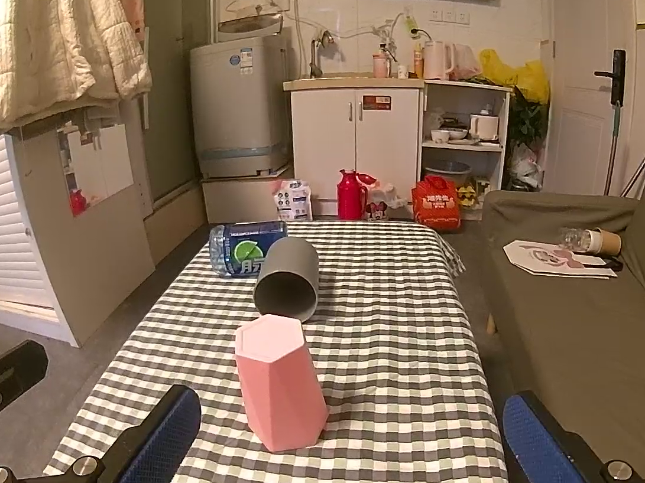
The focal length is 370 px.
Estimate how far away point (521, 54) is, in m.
1.791
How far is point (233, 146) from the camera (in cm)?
185.0
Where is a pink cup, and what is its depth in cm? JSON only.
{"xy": [287, 411], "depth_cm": 24.7}
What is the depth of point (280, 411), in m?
0.245
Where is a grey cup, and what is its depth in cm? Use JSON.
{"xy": [287, 289], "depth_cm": 45.7}
